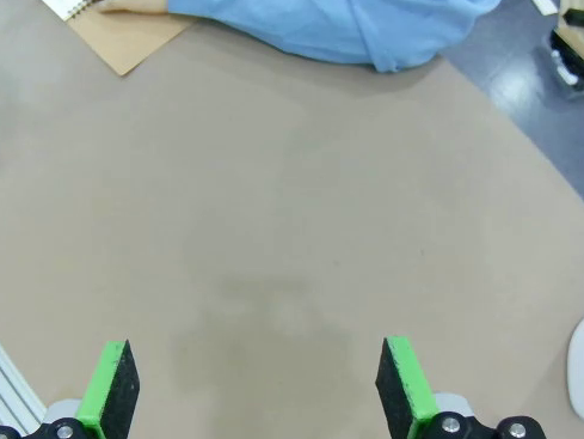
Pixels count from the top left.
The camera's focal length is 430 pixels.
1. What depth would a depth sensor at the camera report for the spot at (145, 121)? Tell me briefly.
Roughly 444 millimeters from the viewpoint.
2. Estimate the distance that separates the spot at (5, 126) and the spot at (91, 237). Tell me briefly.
About 194 millimeters, straight-line.
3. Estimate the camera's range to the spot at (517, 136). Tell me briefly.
Around 466 millimeters.
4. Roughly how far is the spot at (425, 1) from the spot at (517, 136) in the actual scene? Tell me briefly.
Approximately 197 millimeters.
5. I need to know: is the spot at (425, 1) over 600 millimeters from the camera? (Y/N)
N
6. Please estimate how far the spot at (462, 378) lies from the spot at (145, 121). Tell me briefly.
428 millimeters
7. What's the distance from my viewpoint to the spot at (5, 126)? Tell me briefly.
436 millimeters or so.
